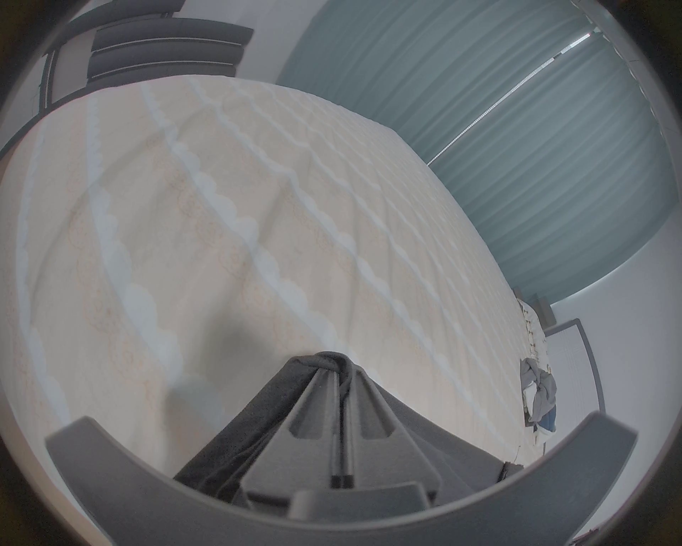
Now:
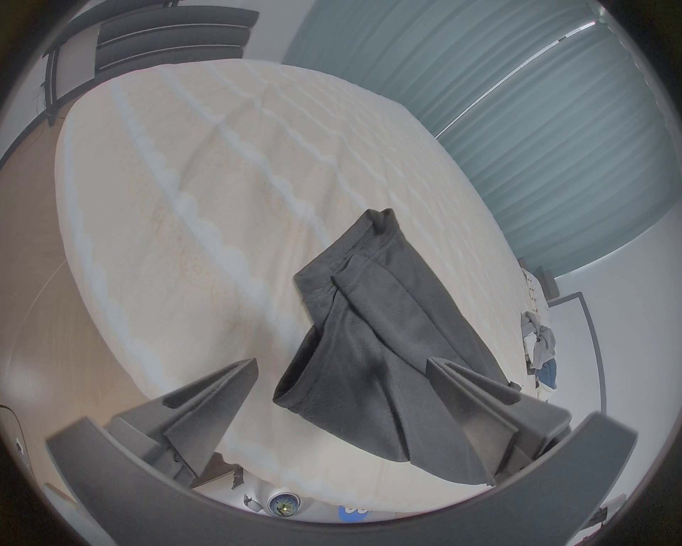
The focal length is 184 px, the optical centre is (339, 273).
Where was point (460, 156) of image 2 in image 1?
[454, 183]
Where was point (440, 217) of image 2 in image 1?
[434, 279]
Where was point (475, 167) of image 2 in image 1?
[470, 194]
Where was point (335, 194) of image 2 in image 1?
[242, 301]
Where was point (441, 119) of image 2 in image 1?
[434, 144]
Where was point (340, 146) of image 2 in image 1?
[281, 192]
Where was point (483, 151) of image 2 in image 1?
[478, 177]
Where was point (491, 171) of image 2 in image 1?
[486, 198]
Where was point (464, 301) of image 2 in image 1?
[458, 402]
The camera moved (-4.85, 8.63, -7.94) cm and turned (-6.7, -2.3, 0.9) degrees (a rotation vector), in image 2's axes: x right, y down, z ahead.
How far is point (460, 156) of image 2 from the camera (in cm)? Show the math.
Same point in image 1: (454, 183)
Lens distortion: too large to triangulate
Depth by eye ≈ 108.6 cm
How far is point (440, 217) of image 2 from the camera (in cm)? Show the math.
Same point in image 1: (434, 279)
Lens distortion: too large to triangulate
Depth by eye ≈ 32.3 cm
